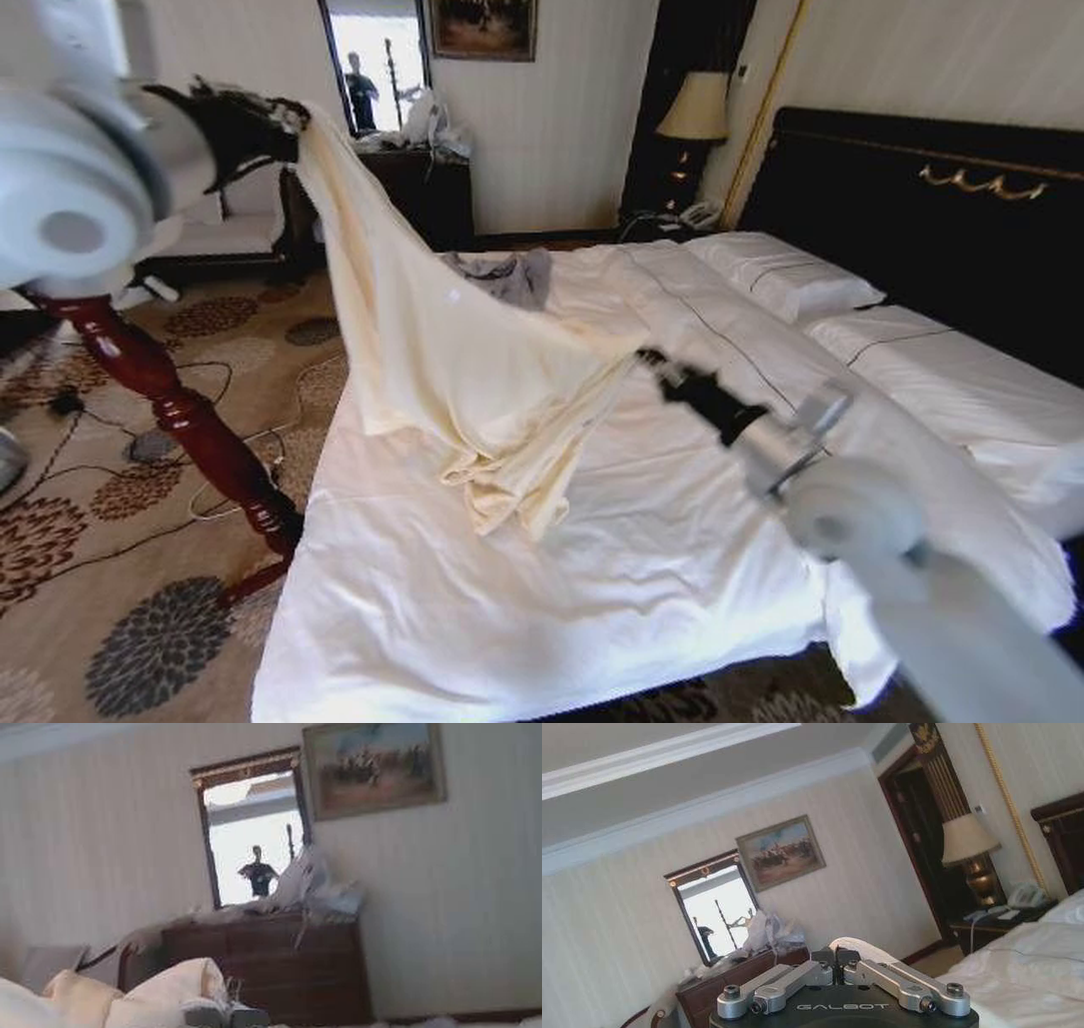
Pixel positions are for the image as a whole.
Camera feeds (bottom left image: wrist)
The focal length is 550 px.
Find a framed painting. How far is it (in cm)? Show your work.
Pixel: (371, 762)
Edges: (306, 772), (441, 751)
Apparent size = √((441 − 306)² + (772 − 751)²) = 137 px
Physical size ≈ 81.0 cm
Distance from the camera = focal length × physical size / apparent size = 550 × 81.0 / 137 = 325.2 cm
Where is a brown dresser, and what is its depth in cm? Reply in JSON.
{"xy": [271, 965], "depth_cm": 319.3}
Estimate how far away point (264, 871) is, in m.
3.605
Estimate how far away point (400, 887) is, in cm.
340.8
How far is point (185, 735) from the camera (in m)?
3.763
